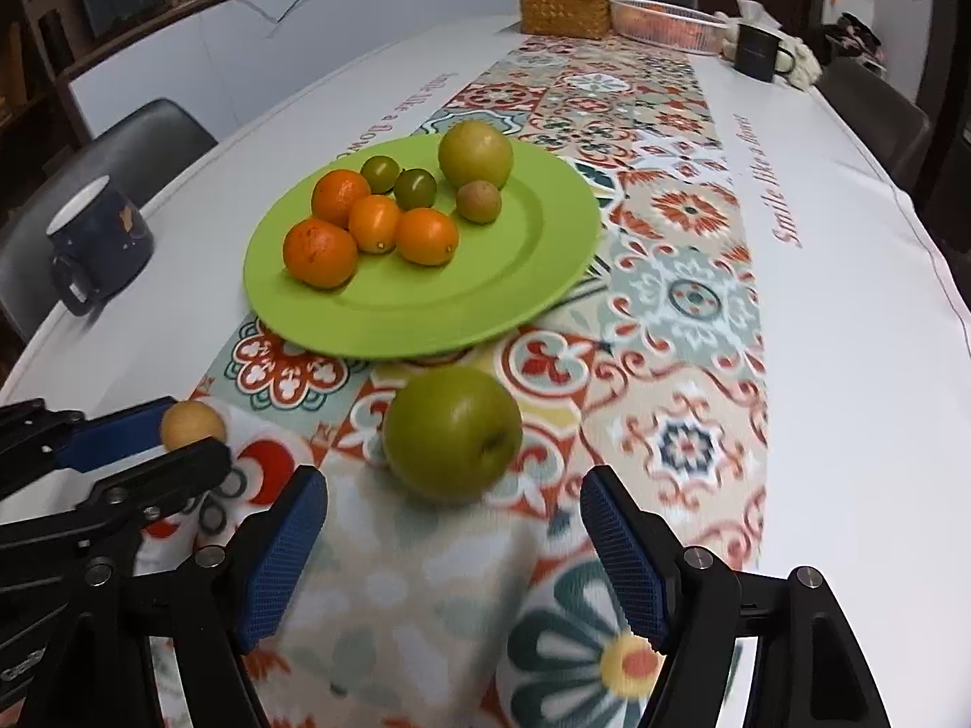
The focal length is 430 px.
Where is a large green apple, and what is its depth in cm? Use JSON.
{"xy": [453, 432], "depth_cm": 13.1}
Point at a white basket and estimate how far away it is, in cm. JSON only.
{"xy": [683, 29], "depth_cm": 52.3}
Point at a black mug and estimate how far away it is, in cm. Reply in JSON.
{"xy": [99, 235], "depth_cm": 24.5}
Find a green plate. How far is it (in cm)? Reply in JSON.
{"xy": [514, 266], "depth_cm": 22.0}
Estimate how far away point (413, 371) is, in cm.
19.9
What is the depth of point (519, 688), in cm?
11.3
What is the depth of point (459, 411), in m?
0.13
